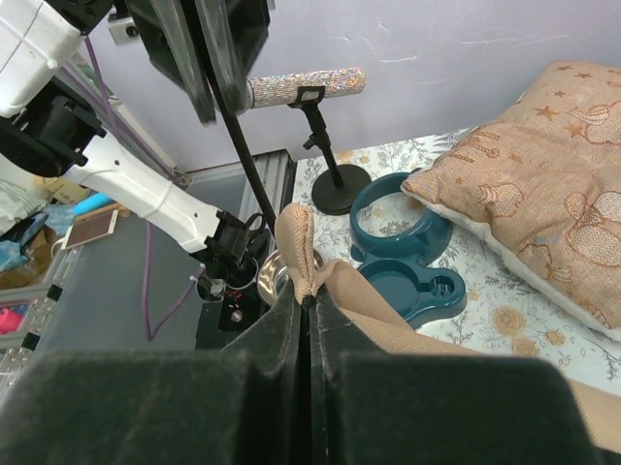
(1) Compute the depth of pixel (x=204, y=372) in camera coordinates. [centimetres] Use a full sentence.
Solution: From the lens, pixel (x=204, y=372) is about 3.3 cm away.
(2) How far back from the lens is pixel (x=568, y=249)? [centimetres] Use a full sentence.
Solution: The camera is separated from pixel (x=568, y=249) by 43.2 cm.
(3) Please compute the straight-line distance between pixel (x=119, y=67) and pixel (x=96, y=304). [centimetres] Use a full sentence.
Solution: Measured point to point, pixel (x=119, y=67) and pixel (x=96, y=304) are 46.4 cm apart.
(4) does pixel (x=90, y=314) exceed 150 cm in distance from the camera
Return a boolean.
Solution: false
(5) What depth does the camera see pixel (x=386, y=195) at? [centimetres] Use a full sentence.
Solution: The distance between the lens and pixel (x=386, y=195) is 67.0 cm.
